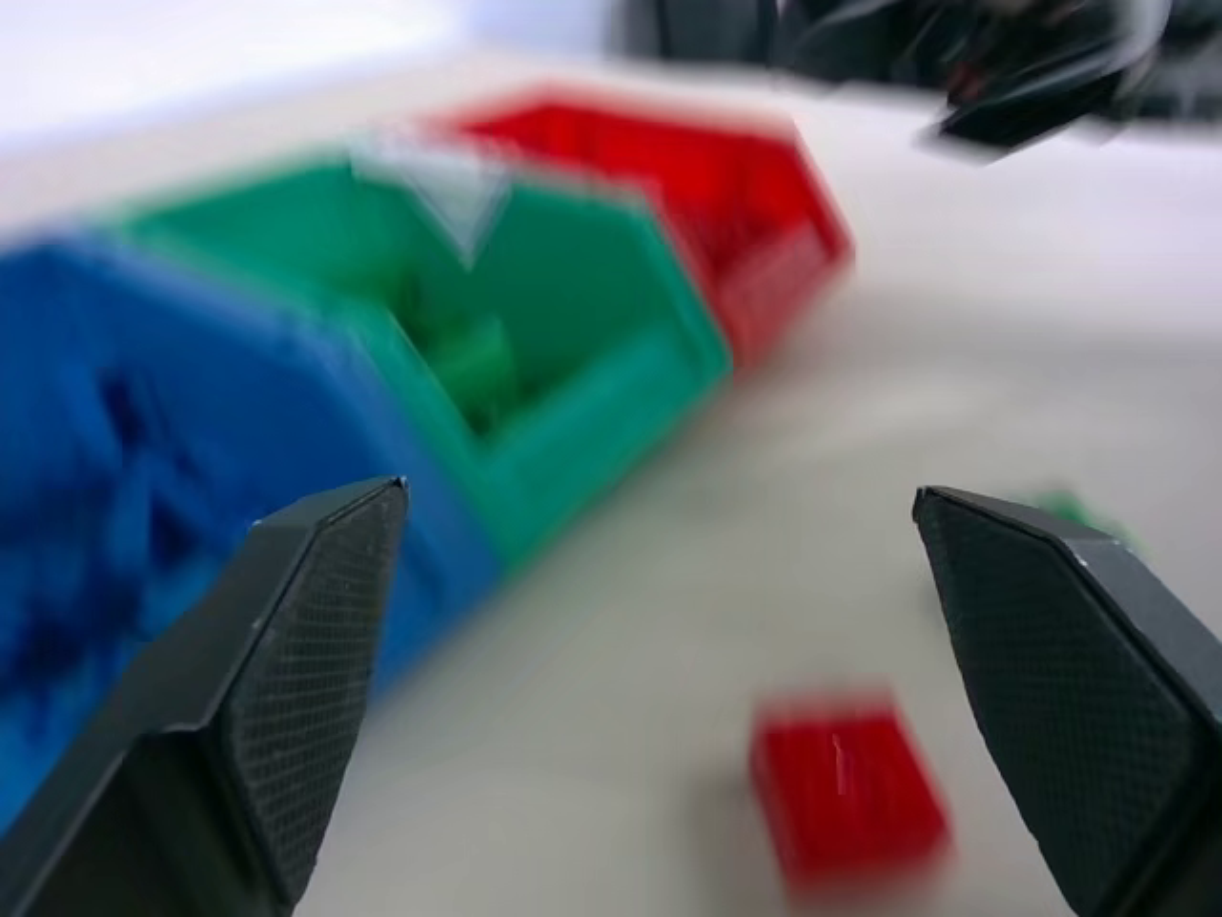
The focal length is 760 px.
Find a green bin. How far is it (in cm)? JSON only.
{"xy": [558, 419], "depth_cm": 21.1}
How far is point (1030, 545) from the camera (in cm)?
7.7
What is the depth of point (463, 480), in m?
0.183
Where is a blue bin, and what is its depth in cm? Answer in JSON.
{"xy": [172, 409], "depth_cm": 22.7}
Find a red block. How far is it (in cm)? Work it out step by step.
Pixel: (854, 816)
Opposite edges: (765, 815), (920, 766)
Size in pixels = sqrt((920 - 765)^2 + (815 - 766)^2) = 163 px
Physical size ≈ 3.3 cm
Depth = focal length * physical size / size in pixels = 760 * 3.3 / 163 = 15.4 cm
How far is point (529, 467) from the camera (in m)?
0.199
